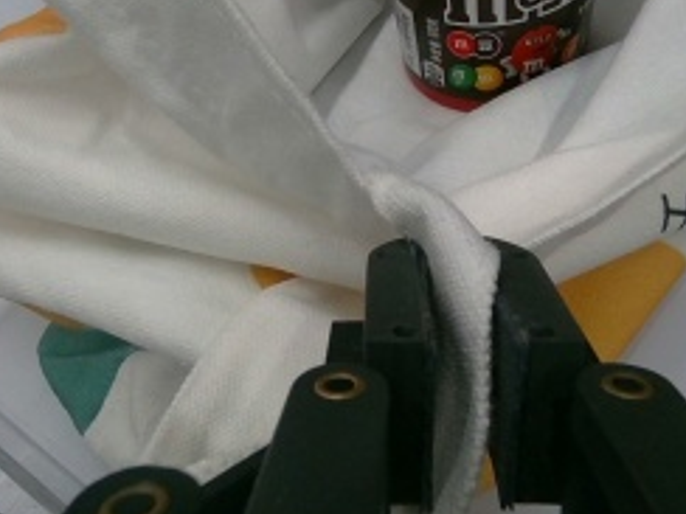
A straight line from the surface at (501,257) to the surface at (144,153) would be 3 in long.
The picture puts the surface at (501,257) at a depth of 4 in.
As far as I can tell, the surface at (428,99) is 8 in from the camera.
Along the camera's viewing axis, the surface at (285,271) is 5 in out.
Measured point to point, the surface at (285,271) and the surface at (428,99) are 4 in apart.
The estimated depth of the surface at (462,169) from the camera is 6 in.
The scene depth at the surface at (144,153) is 5 in.
